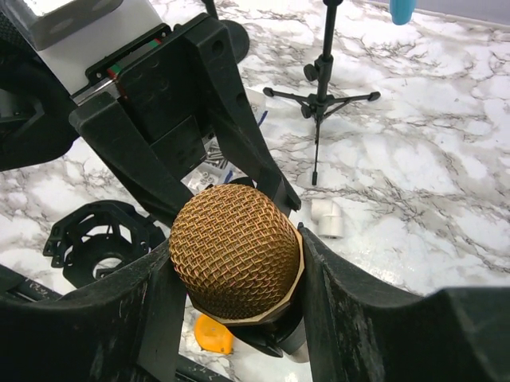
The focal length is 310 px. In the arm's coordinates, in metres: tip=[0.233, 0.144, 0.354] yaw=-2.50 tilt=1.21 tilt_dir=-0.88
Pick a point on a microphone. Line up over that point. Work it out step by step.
Microphone: pixel (236, 251)
Going straight down, the gripper lands at: (244, 234)
Error right in the picture ≈ 0.003 m
Error up in the picture ≈ -0.013 m
Picture right, in the arm's axes = (cos(yaw), sin(yaw)) = (cos(-2.50), sin(-2.50)) = (-0.801, -0.598)
Picture up, in the arm's axes = (-sin(yaw), cos(yaw)) = (0.598, -0.801)
Move = error right × picture right + error up × picture up = 0.003 × (-0.801, -0.598) + (-0.013) × (0.598, -0.801) = (-0.010, 0.009) m
Goal = tip + move = (0.233, 0.144) + (-0.010, 0.009) = (0.223, 0.153) m
Length of the move = √((-0.010)² + 0.009²) = 0.013 m
Lined up already (within 0.02 m)? 0.013 < 0.02, so yes
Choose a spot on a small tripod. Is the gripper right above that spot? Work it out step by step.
Small tripod: pixel (321, 100)
Going straight down, the gripper lands at: (244, 234)
Error right in the picture ≈ 0.072 m
Error up in the picture ≈ 0.251 m
Picture right, in the arm's axes = (cos(yaw), sin(yaw)) = (cos(-2.50), sin(-2.50)) = (-0.801, -0.598)
Picture up, in the arm's axes = (-sin(yaw), cos(yaw)) = (0.598, -0.801)
Move = error right × picture right + error up × picture up = 0.072 × (-0.801, -0.598) + 0.251 × (0.598, -0.801) = (0.092, -0.244) m
Goal = tip + move = (0.233, 0.144) + (0.092, -0.244) = (0.325, -0.100) m
Length of the move = √(0.092² + (-0.244)²) = 0.261 m
Lined up (within 0.02 m)? 0.261 ≥ 0.02, so no
